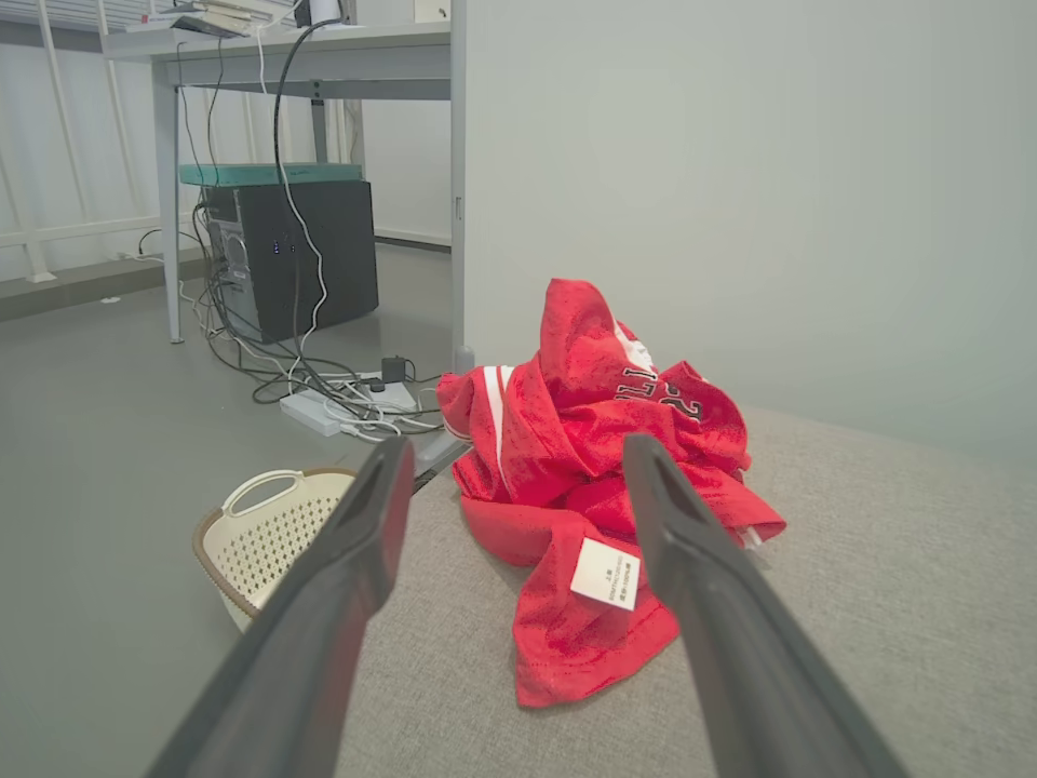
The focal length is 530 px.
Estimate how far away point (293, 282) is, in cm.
167.3
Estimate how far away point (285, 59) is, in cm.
100.2
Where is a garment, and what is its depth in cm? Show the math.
Pixel: (586, 465)
Opposite edges: (539, 337), (665, 646)
Apparent size = sqrt((665 - 539)**2 + (646 - 337)**2) = 334 px
Actual size ~ 18.6 cm
Depth = focal length * actual size / apparent size = 530 * 18.6 / 334 = 29.5 cm
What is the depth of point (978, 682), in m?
0.241
